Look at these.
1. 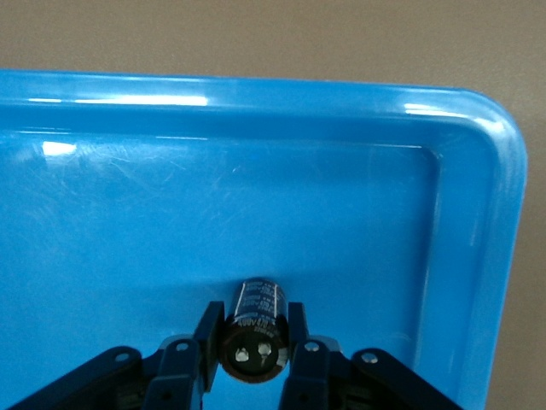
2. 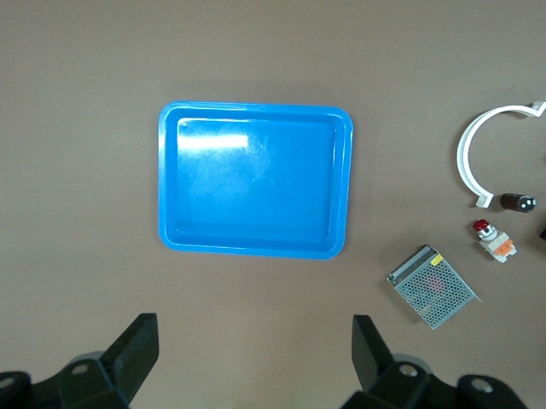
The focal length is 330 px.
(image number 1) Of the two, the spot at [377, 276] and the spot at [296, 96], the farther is the spot at [377, 276].
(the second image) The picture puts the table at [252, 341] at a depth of 64.6 cm.
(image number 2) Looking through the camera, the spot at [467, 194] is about 59.3 cm away.
